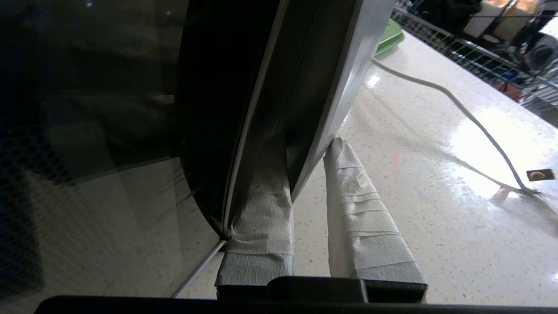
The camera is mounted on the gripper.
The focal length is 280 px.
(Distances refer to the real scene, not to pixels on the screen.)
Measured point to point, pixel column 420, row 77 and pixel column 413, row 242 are 33 cm apart.
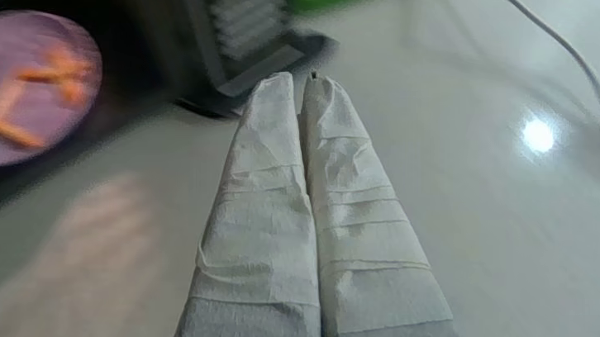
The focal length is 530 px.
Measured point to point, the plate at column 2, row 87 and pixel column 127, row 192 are 18 cm apart.
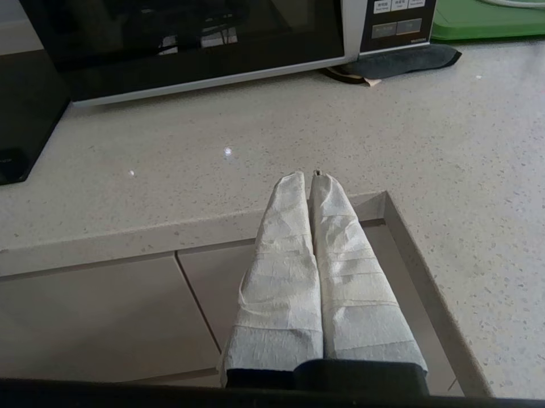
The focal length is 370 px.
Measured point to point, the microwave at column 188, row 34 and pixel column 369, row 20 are 23 cm apart.
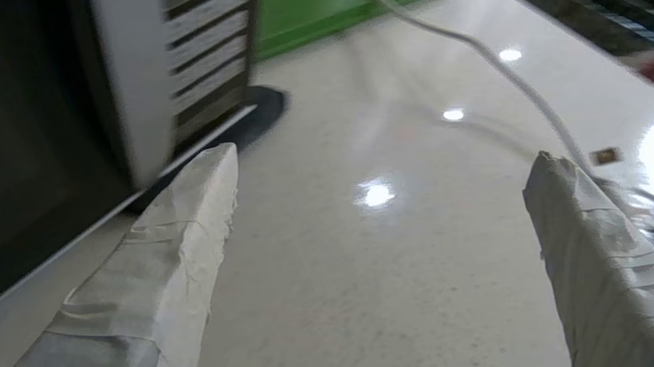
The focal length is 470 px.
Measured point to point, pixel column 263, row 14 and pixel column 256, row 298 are 31 cm apart.
